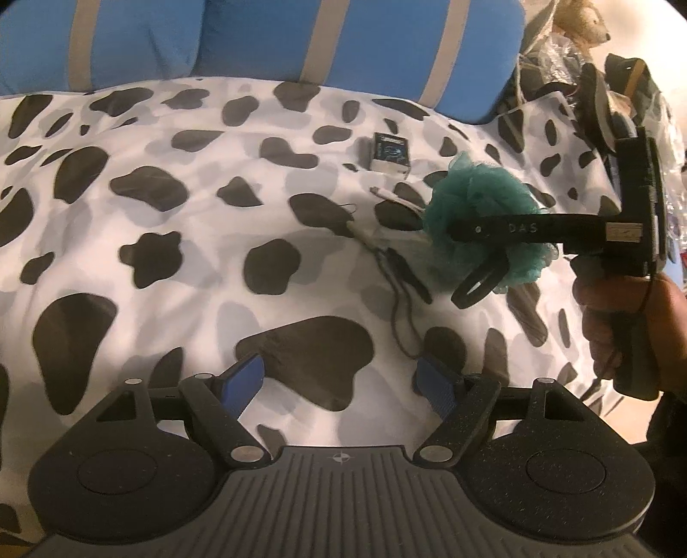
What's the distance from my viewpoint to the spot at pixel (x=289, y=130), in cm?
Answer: 38.8 cm
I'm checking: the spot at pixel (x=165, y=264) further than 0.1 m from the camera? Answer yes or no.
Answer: yes
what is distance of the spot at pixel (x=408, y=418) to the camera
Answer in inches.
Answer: 9.2 in
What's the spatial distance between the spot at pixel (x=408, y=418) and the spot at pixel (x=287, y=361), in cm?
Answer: 10.5 cm
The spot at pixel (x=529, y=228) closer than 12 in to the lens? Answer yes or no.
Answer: yes
